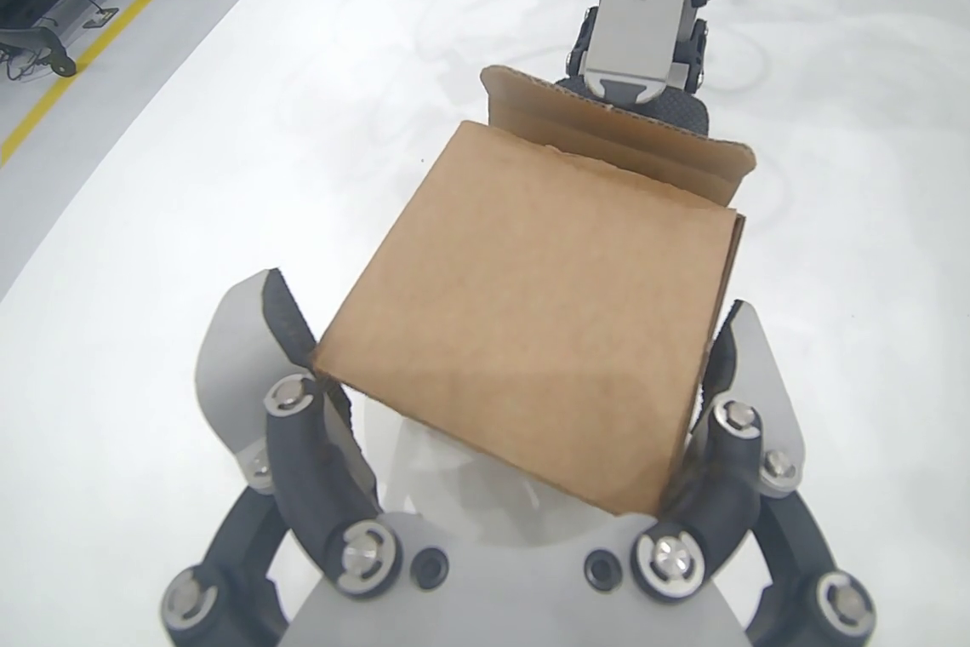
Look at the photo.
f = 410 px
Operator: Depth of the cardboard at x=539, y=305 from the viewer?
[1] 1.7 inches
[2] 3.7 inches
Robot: [2] 3.7 inches
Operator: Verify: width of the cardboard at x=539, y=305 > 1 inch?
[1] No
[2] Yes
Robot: [2] Yes
